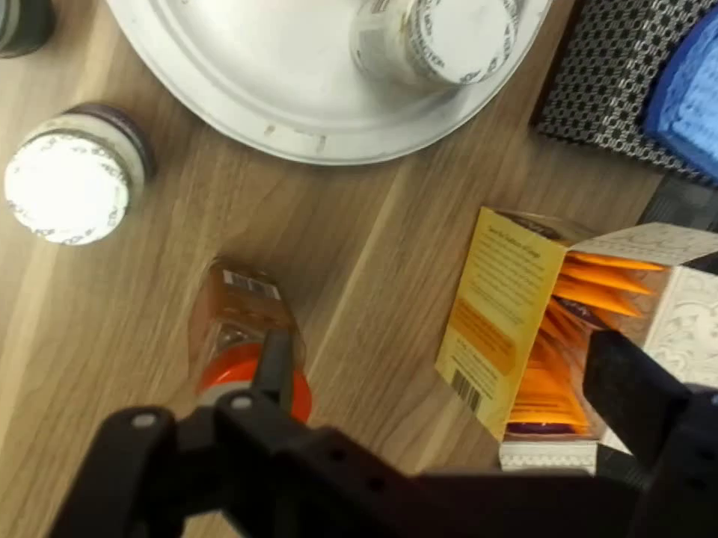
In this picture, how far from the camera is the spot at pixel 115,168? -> approximately 19cm
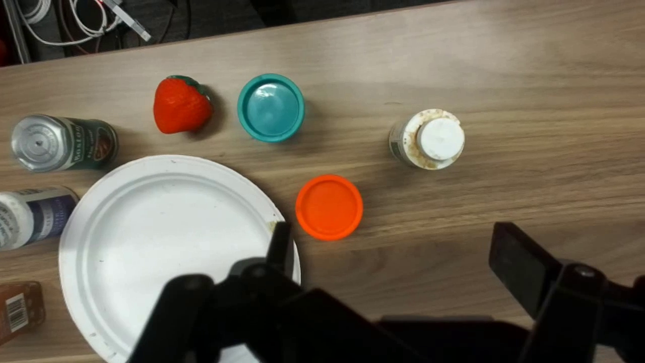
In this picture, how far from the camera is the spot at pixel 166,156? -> approximately 32cm
